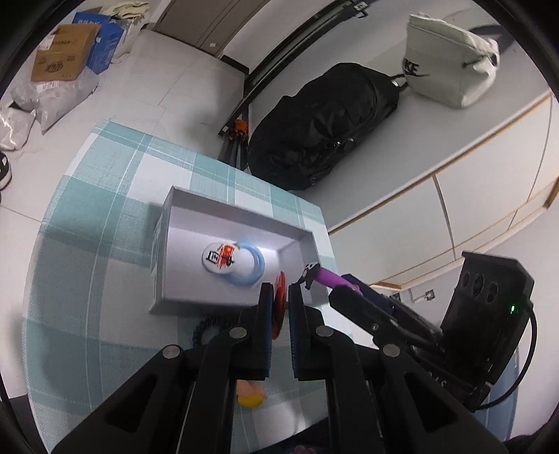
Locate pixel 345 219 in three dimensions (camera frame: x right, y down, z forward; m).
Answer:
(0.163, -0.046, 0.506)

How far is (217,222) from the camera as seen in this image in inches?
8.71

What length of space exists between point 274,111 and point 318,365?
666mm

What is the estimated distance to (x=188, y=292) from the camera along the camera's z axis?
0.192 meters

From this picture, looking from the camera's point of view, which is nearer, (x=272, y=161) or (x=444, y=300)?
(x=272, y=161)

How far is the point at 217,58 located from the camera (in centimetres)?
158.3

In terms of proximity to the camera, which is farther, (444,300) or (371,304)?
(444,300)

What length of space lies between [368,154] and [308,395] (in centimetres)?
52.7

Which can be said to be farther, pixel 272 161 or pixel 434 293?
pixel 434 293

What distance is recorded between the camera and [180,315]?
17.1 cm

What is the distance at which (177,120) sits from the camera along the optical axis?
2.874ft

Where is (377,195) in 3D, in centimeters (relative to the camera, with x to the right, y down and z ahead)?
(22.5, -9.7, 44.8)

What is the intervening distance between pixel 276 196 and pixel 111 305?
0.304 m

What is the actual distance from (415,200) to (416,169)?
0.342ft

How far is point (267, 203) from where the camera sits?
1.141ft

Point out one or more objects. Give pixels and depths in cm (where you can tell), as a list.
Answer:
- open grey cardboard box (223, 303): 14.9 cm
- blue plastic bangle (257, 268)

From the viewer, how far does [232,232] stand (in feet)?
0.802

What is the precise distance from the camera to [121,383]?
0.107 metres
